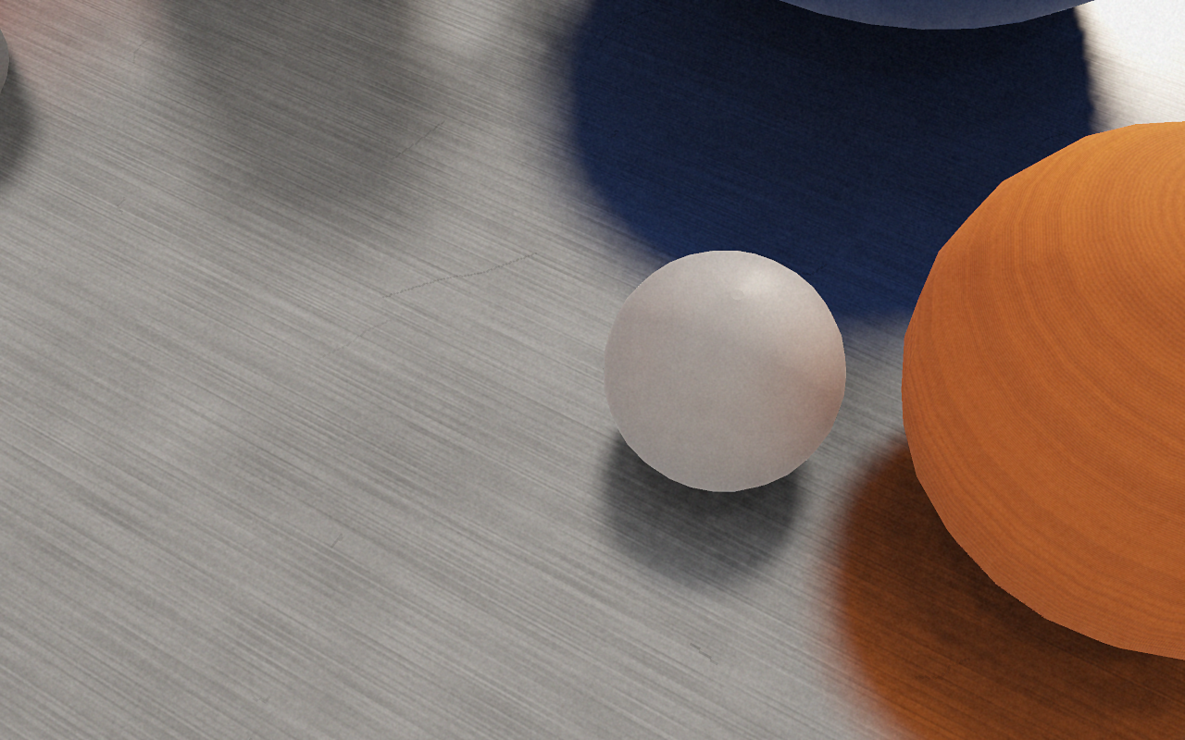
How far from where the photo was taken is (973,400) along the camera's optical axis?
16.6cm

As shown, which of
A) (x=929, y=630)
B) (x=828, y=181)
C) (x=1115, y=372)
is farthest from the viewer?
(x=828, y=181)

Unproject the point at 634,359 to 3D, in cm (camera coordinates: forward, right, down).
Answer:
(19.0, 0.7, -0.2)

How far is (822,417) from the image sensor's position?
0.191 metres

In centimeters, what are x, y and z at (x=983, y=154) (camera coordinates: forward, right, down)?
(26.2, 8.4, -4.6)

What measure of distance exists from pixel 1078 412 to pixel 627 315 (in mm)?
71

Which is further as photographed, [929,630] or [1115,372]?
[929,630]

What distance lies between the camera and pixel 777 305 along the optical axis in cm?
18.7

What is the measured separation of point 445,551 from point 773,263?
0.072 metres

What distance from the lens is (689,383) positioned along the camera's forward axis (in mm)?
185

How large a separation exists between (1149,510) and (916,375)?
0.128 feet

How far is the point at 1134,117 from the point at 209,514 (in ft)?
0.690

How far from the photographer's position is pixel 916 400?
0.591 feet

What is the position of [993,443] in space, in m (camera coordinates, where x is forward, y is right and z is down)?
(0.163, 0.053, 0.010)

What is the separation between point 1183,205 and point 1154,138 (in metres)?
0.017

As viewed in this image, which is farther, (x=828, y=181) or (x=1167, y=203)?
(x=828, y=181)

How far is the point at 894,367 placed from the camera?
229 millimetres

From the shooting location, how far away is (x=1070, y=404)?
0.154 metres

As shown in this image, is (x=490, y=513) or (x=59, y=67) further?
(x=59, y=67)

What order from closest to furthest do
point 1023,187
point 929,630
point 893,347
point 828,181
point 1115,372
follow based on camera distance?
point 1115,372
point 1023,187
point 929,630
point 893,347
point 828,181

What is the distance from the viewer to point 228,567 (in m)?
0.202

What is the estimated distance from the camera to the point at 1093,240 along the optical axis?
0.158 metres

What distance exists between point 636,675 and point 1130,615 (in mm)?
73
